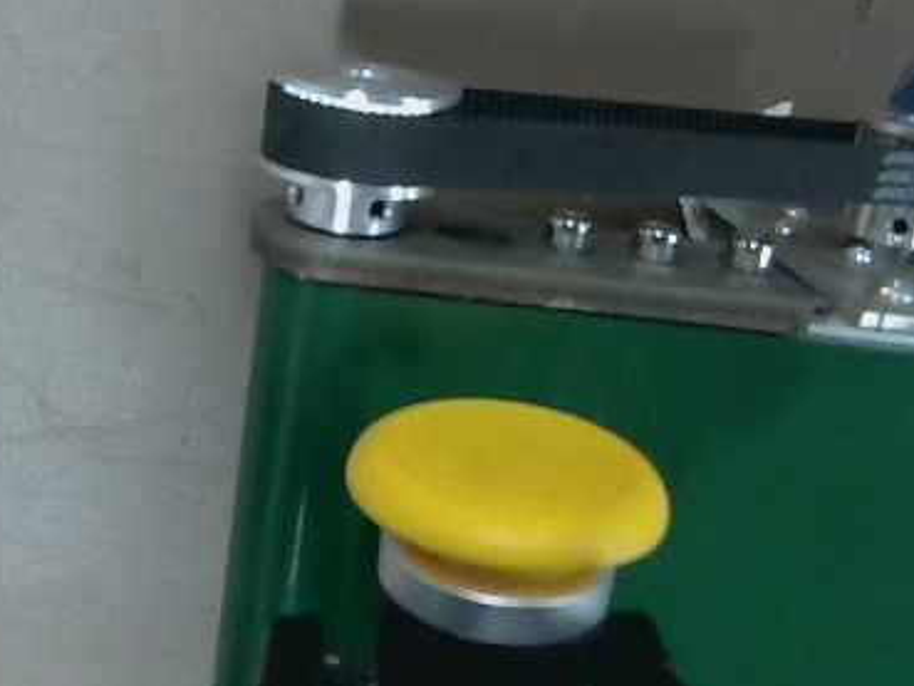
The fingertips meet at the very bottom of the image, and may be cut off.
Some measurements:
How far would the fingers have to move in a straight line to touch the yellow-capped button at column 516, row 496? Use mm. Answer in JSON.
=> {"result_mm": 38}
